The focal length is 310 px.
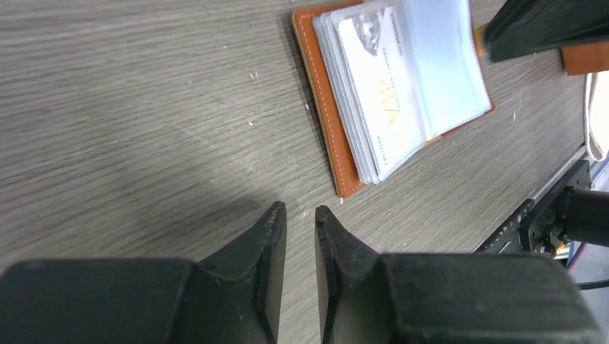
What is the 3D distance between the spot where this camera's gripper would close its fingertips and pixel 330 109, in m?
0.057

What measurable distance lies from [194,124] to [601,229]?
427 mm

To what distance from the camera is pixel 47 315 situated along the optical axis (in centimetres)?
3.0

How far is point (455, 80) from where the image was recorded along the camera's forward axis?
0.214 metres

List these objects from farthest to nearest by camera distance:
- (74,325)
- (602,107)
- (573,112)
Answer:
(602,107), (573,112), (74,325)

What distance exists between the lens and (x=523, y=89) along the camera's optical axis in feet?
1.030

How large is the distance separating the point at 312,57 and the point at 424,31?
0.089 m

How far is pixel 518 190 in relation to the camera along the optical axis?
1.061ft

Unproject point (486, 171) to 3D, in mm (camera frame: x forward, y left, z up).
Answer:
(282, -167, 2)

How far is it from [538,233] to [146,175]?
392mm

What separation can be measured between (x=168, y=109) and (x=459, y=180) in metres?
0.229

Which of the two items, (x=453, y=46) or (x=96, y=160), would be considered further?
(x=453, y=46)

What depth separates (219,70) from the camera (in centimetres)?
13.9

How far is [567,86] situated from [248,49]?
42.8 centimetres

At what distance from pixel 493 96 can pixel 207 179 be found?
0.268 metres

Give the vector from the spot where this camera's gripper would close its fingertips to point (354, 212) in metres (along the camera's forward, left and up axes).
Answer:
(0.043, -0.033, -0.006)

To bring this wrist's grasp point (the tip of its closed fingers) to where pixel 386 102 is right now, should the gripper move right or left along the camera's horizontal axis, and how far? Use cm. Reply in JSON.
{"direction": "right", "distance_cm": 5.0}

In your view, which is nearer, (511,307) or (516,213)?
(511,307)

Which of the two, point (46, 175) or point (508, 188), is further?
point (508, 188)

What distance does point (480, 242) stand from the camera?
28.5cm

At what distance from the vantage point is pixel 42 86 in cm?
10.5

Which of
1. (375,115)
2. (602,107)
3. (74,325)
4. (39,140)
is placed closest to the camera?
(74,325)

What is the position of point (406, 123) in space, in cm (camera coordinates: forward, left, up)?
(18.9, -6.2, 3.1)

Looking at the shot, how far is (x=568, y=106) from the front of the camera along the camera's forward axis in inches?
15.32

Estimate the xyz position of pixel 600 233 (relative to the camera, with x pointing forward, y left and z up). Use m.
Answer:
(0.334, -0.323, -0.064)

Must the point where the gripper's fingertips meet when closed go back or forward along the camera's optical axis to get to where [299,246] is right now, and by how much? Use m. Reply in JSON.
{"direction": "forward", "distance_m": 0.021}

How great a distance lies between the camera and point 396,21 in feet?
0.596
